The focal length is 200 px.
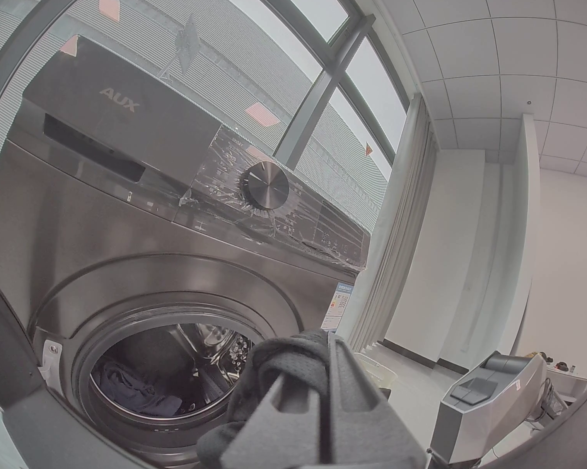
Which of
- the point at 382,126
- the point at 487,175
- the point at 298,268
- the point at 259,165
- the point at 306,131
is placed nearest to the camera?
the point at 259,165

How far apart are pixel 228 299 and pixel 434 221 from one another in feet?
8.956

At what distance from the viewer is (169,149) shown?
173 millimetres

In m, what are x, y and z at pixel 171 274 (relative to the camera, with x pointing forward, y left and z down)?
(0.209, 0.138, 0.045)

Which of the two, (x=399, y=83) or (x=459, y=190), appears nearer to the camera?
(x=399, y=83)

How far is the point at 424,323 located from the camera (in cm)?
193.2

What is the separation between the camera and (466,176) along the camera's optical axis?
78.81 inches

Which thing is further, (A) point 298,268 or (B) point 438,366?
(B) point 438,366

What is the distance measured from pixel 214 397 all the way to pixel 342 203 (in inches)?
56.41

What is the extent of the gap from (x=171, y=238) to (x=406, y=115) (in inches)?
104.06

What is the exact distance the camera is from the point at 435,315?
1876 millimetres

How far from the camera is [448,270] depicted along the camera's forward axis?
1.930m

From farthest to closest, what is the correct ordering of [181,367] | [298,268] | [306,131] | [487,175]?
1. [487,175]
2. [306,131]
3. [181,367]
4. [298,268]

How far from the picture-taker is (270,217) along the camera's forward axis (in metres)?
0.256

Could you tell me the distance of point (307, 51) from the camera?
1.057 meters

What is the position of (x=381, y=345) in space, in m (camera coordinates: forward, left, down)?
(2.181, -1.071, 1.419)

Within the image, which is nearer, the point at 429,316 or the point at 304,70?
the point at 304,70

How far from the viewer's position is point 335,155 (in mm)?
1377

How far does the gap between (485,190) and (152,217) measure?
3.232 meters

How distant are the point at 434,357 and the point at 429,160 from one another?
8.061ft

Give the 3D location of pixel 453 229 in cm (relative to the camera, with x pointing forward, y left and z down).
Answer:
(200.6, -196.9, -5.6)

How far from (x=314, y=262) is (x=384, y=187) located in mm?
1929

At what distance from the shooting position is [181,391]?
15.44 inches
